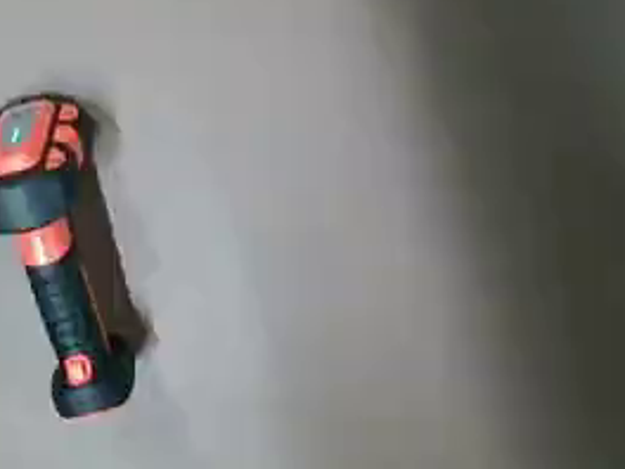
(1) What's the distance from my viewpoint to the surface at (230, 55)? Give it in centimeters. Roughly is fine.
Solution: 58cm
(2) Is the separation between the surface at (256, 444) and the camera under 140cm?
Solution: yes
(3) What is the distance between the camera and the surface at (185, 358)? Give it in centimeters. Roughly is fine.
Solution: 63cm
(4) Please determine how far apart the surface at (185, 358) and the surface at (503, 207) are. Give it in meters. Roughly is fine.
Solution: 0.23m
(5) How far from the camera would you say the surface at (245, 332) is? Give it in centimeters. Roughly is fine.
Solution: 63cm
